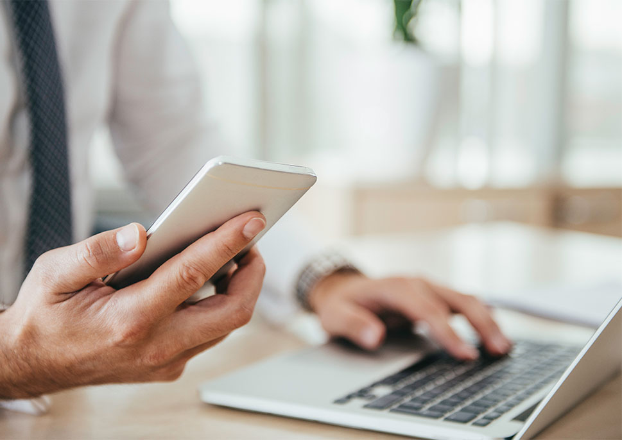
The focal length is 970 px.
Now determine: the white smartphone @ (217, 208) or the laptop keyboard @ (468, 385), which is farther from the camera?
the laptop keyboard
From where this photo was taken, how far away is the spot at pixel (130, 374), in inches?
24.6 inches
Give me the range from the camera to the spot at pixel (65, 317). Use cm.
58.5 centimeters
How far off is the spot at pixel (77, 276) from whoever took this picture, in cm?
56.8 centimeters
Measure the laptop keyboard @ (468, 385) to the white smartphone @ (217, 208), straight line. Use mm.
258 millimeters
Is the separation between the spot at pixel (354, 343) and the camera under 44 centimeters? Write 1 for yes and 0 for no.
0
